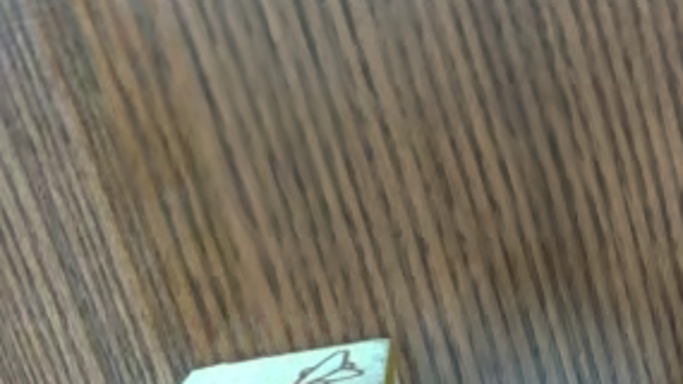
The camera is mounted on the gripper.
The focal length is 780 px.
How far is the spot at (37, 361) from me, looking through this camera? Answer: 11.9 cm
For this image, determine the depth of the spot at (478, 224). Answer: 10.7 cm
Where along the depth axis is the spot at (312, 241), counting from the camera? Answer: 11.0 cm
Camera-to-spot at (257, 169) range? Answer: 10.9 cm
